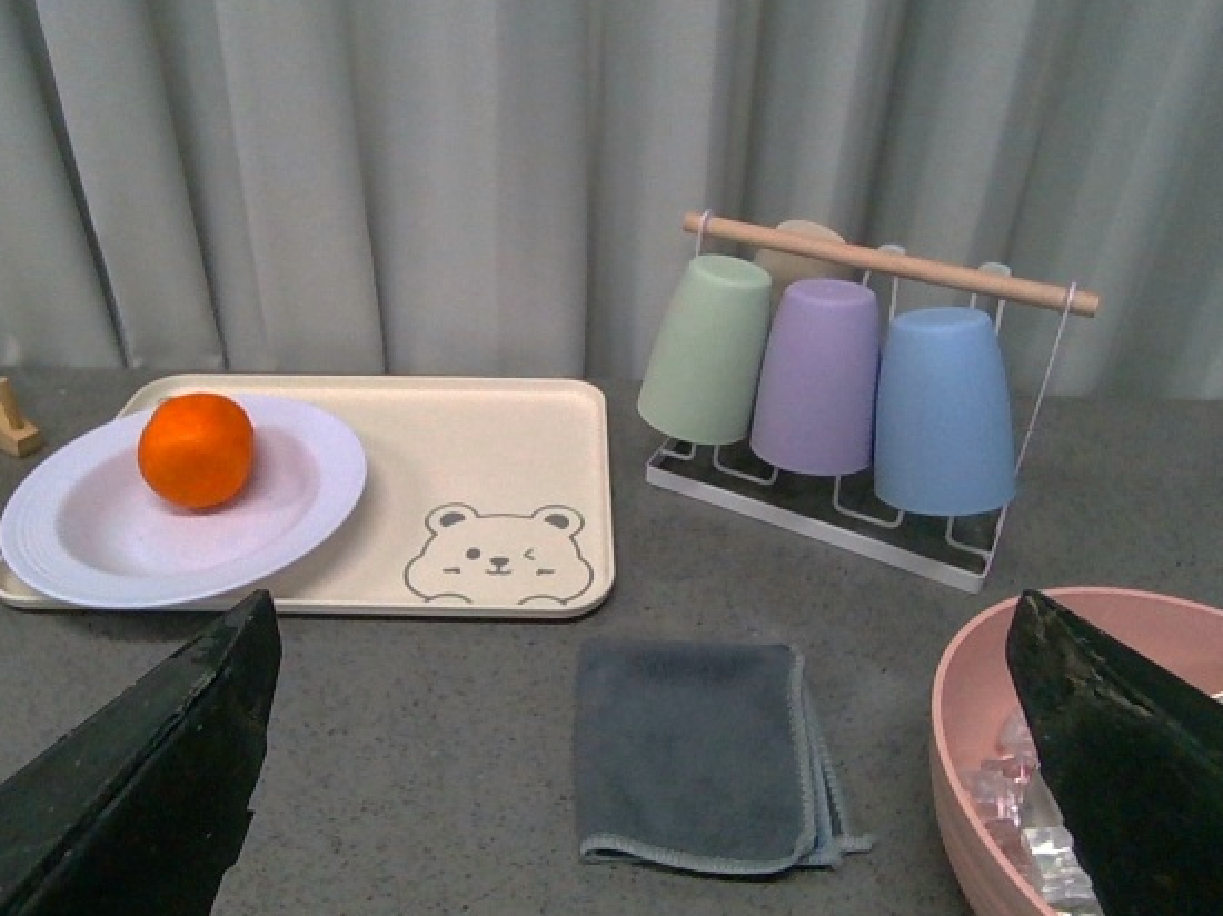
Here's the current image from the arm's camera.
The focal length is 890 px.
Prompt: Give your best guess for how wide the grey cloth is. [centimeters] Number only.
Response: 12.4

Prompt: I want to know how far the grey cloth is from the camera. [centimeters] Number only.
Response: 43.6

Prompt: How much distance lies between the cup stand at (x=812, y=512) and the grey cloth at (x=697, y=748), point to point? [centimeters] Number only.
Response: 22.1

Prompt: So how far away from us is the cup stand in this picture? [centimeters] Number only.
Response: 60.3

